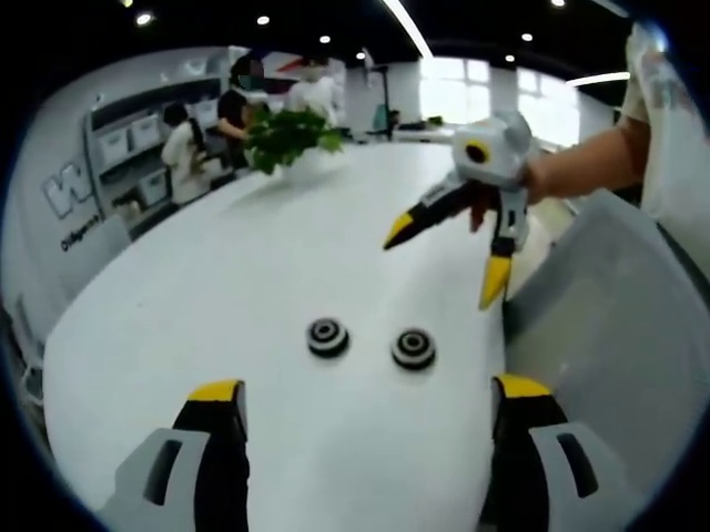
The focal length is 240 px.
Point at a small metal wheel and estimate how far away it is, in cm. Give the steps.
Position in the image: (326, 335)
Edge pixels: (306, 338), (348, 338)
Size in the image = 348 − 306 = 42 px
Real size ≈ 4.3 cm
Depth = focal length × real size ÷ size in the image = 240 × 4.3 ÷ 42 = 24.6 cm
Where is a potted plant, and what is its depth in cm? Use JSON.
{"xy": [282, 135], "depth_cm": 61.0}
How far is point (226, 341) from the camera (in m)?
0.246
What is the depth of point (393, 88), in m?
3.813
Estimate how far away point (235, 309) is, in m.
0.292
